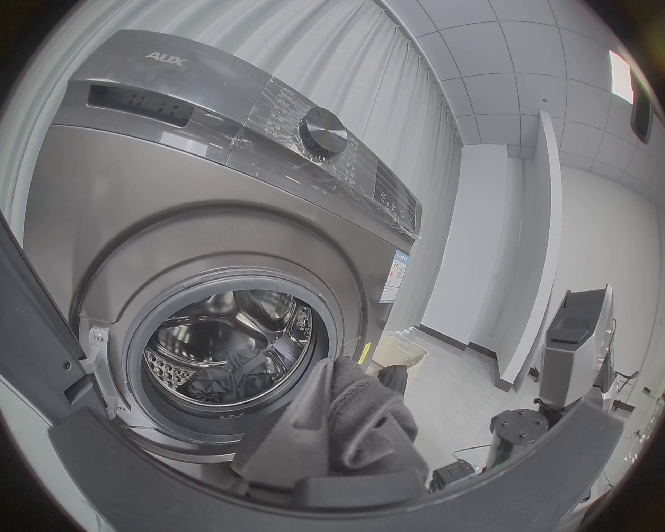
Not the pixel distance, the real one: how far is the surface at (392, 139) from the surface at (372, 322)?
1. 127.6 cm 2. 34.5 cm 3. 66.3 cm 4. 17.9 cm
1
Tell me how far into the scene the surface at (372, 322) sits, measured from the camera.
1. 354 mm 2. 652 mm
1
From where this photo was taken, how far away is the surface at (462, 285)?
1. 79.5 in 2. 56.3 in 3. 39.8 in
1
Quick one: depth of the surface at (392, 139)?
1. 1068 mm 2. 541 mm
1
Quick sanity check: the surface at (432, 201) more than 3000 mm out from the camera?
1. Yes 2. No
2
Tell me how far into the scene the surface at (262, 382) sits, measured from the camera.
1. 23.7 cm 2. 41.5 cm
2
